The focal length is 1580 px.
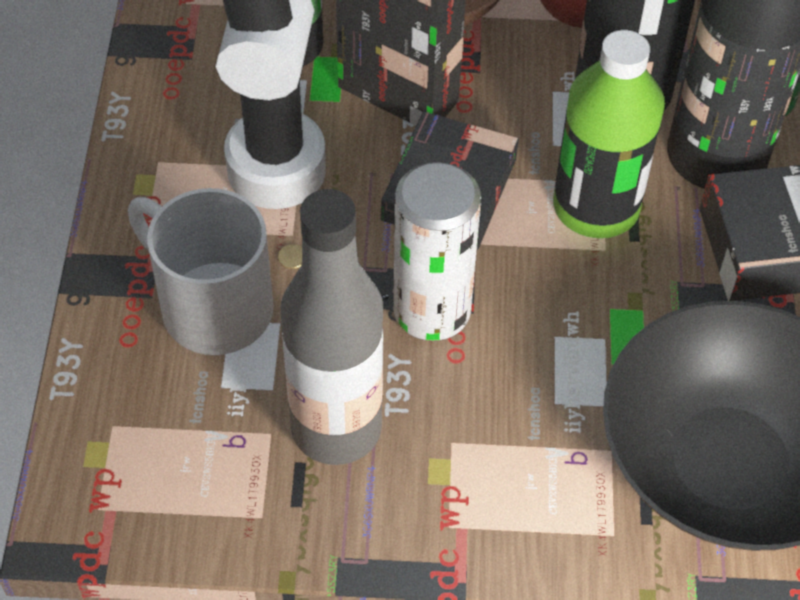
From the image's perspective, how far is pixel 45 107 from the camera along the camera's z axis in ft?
7.813

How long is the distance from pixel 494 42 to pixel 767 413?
1.231ft

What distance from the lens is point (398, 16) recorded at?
1.096 m

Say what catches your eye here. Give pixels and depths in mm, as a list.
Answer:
- mug (206, 251): 1089 mm
- bowl (713, 422): 1036 mm

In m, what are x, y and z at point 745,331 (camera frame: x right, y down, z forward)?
(0.228, 0.021, 1.037)

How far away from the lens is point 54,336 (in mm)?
1071

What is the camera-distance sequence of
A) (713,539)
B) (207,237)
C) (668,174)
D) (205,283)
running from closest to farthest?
(713,539)
(205,283)
(207,237)
(668,174)

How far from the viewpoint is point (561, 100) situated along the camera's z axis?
1.196 metres

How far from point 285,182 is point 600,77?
23.6 cm

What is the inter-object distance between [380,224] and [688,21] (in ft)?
0.861

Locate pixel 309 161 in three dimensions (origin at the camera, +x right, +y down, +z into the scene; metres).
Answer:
(-0.064, -0.098, 1.115)

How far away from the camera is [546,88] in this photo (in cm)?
120.3

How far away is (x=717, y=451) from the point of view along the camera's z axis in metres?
1.023

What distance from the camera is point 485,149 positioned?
113.5 cm

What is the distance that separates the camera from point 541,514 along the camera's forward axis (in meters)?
1.001

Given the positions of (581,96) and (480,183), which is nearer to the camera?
(581,96)

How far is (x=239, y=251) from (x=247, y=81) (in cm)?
12.3

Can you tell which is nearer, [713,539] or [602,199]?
[713,539]
